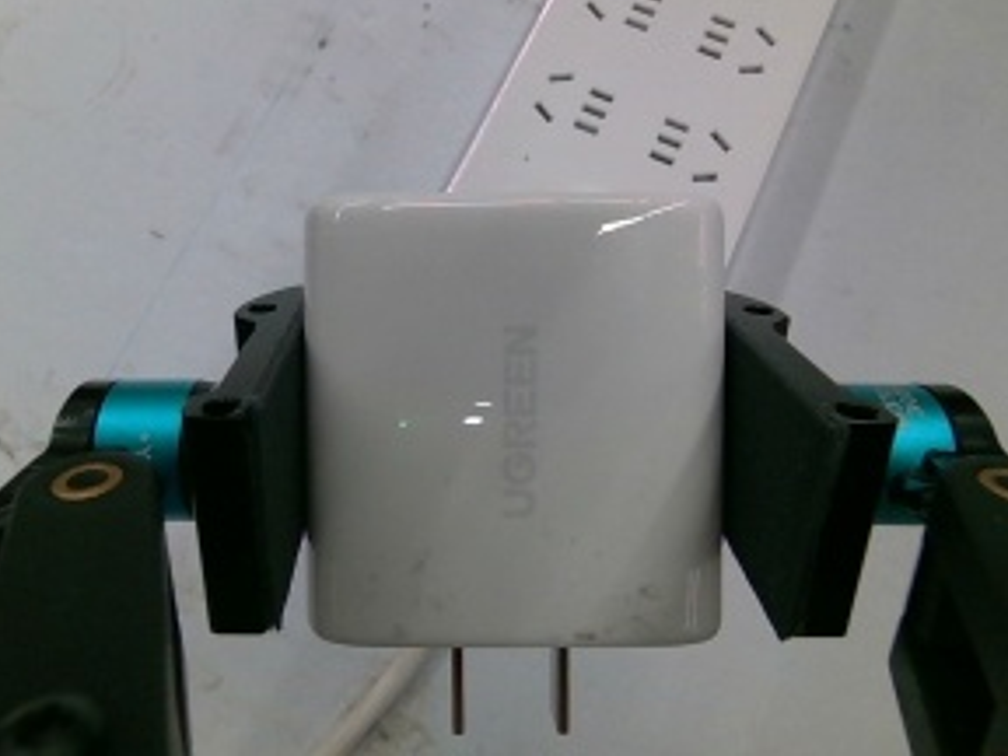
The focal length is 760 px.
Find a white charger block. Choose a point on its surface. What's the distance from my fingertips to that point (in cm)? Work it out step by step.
Where the fingertips would meet: at (499, 386), depth ≈ 11.4 cm
White charger block: at (512, 313), depth ≈ 8.9 cm
Forward = object depth - fingertip depth = 8.9 - 11.4 = -2.5 cm
Right of the fingertips ≈ 0.0 cm
Down from the fingertips ≈ -1.0 cm
Straight-line distance = sqrt(forward^2 + right^2 + down^2) = sqrt((-2.5)^2 + 0.0^2 + (-1.0)^2) = 2.7 cm
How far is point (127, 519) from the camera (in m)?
0.065
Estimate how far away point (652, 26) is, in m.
0.248
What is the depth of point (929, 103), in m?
0.267
